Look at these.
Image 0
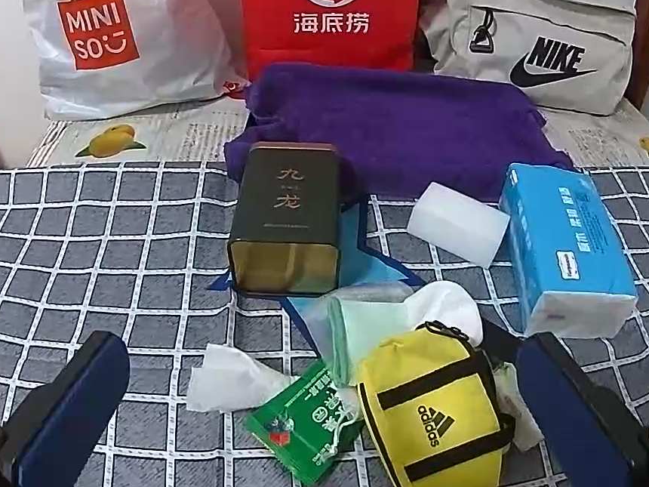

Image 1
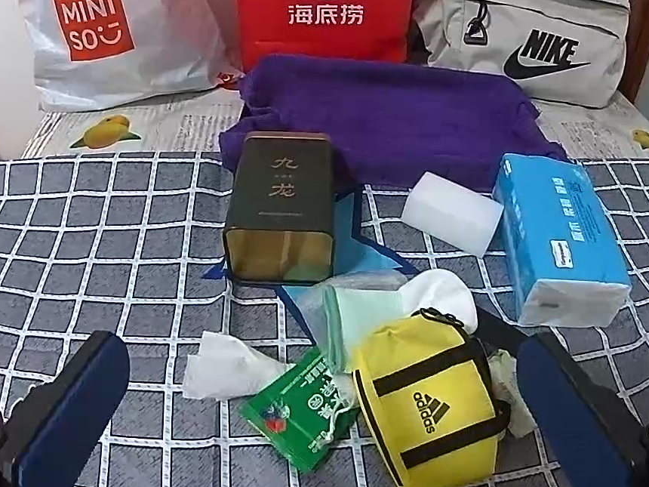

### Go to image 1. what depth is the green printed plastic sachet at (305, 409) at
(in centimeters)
Looks like 26.6 cm.

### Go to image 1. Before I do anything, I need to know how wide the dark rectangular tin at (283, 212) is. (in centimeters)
It measures about 7.8 cm.

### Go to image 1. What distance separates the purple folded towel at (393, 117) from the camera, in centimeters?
I'd estimate 53.8 cm.

